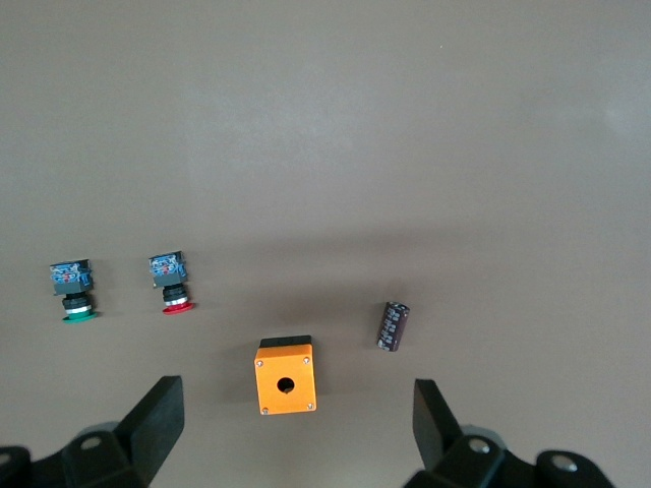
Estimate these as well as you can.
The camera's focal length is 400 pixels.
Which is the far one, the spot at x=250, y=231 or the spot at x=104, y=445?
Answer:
The spot at x=250, y=231
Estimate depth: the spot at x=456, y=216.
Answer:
~53.2 centimetres
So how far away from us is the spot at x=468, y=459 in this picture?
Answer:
~9.9 centimetres
